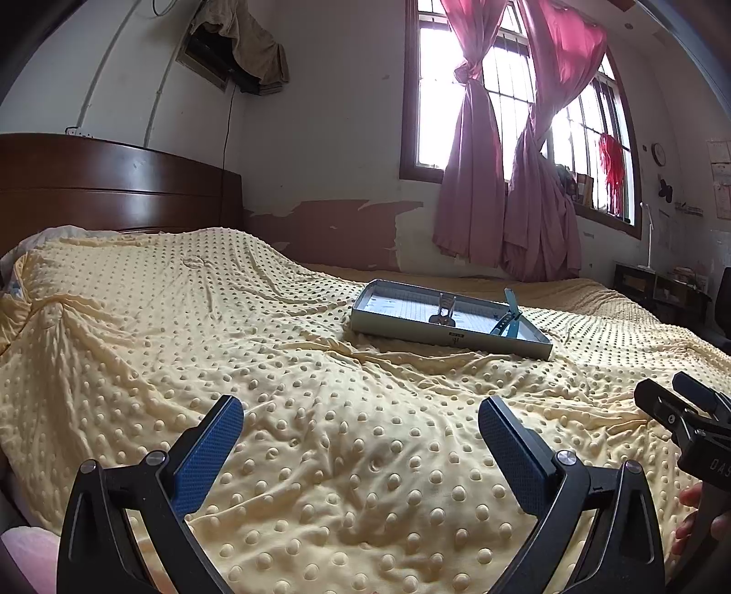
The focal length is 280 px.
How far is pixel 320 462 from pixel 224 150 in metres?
1.458

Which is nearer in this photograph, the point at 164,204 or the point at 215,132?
the point at 164,204

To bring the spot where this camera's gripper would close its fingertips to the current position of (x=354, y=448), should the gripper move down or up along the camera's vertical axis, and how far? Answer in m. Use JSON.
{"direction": "down", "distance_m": 0.064}

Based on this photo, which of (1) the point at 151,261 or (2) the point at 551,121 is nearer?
(1) the point at 151,261

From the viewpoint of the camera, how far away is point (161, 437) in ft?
0.559

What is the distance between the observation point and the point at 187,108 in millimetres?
781

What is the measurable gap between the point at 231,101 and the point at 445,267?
1472mm

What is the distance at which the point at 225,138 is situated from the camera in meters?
1.079

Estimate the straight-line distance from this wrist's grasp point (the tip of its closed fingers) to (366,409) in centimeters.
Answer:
11.8

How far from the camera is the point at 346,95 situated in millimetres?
1174

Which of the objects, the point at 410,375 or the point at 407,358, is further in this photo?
the point at 407,358

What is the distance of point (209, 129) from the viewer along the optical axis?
3.120 feet

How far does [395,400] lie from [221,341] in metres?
0.238

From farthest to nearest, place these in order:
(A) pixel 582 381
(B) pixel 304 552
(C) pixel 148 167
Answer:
(C) pixel 148 167 → (A) pixel 582 381 → (B) pixel 304 552

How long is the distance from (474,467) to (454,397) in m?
0.129

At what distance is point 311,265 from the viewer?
1326 millimetres

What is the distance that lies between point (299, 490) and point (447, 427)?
0.127 m

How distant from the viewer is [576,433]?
193 mm

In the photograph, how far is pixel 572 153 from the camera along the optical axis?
116.8cm

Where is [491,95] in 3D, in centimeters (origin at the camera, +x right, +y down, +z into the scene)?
(74.7, -128.0, 110.2)

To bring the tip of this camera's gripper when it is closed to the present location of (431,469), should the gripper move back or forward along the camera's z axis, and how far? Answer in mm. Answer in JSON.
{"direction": "forward", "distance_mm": 41}

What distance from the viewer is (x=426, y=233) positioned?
1.355 m

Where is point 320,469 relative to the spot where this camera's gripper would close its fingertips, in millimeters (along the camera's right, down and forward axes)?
(-29, 75, 53)

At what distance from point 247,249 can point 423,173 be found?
102.4cm

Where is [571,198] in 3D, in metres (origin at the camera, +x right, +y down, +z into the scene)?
(1.249, -0.711, 1.210)

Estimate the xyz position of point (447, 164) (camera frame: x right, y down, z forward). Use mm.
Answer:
(436, -780, 1222)

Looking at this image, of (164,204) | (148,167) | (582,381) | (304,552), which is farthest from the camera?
(164,204)
